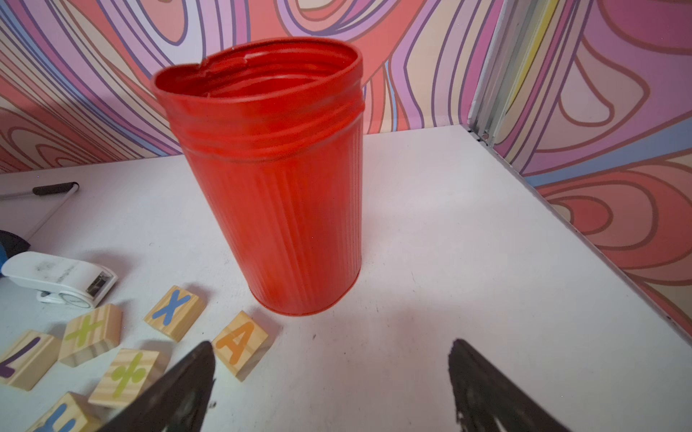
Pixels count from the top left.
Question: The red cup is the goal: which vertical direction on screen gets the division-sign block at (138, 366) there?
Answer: Up

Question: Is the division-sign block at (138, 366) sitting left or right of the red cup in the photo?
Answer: Left

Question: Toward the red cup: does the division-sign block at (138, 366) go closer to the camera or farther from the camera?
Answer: Closer

